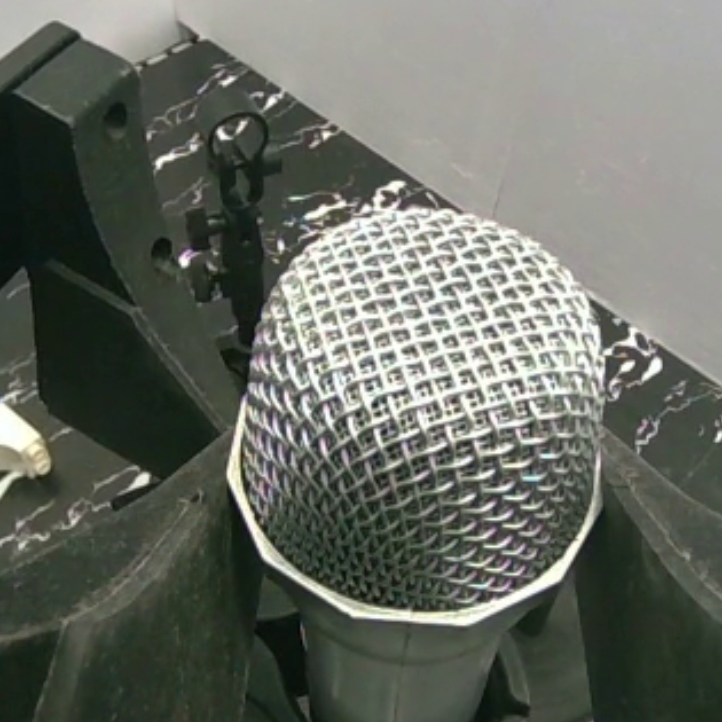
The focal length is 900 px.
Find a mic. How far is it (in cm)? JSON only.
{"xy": [416, 457], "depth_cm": 9.3}
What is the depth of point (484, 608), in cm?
10.5
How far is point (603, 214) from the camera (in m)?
0.647
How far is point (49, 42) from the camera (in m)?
0.158
